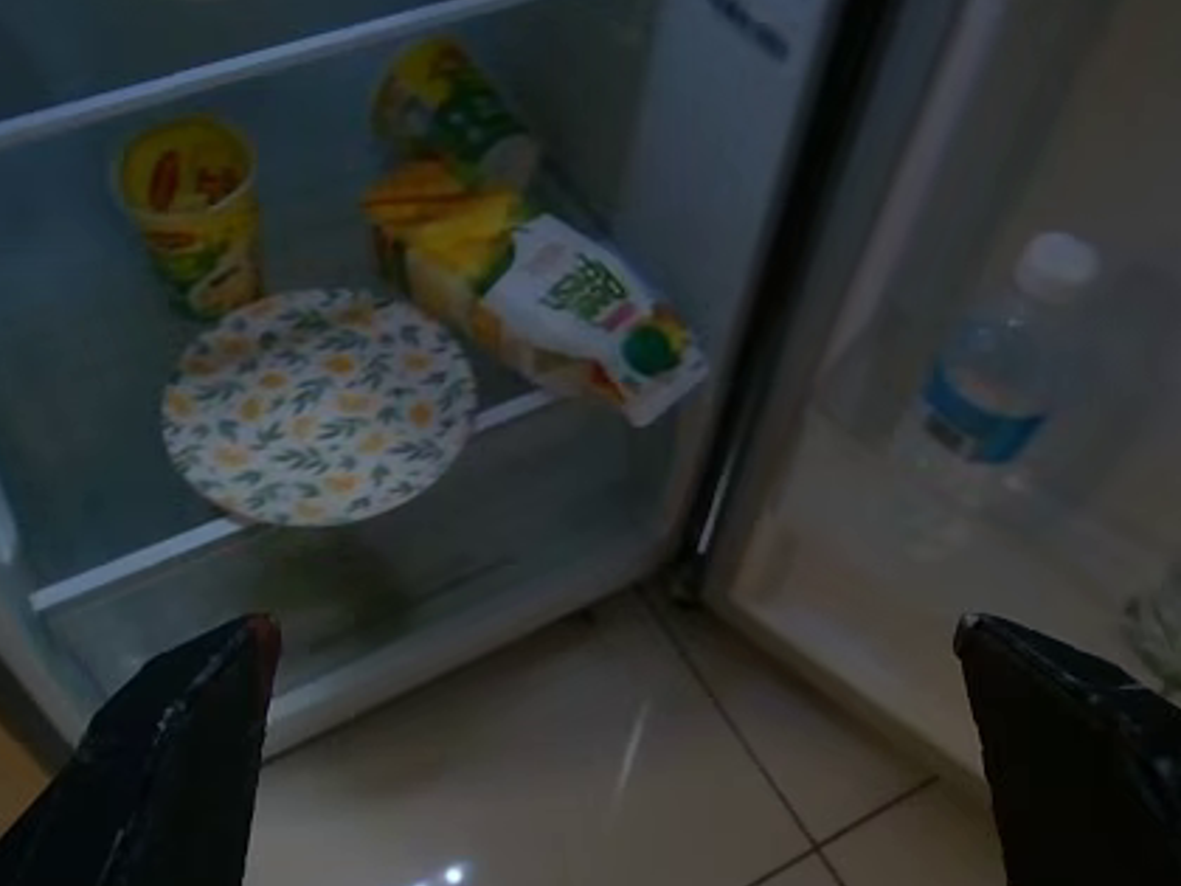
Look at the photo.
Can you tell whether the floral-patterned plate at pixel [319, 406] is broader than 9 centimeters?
yes

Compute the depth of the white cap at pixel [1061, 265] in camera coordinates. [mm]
393

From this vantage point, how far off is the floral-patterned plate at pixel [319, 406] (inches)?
21.5

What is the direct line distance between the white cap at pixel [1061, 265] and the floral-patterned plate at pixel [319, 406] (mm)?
331

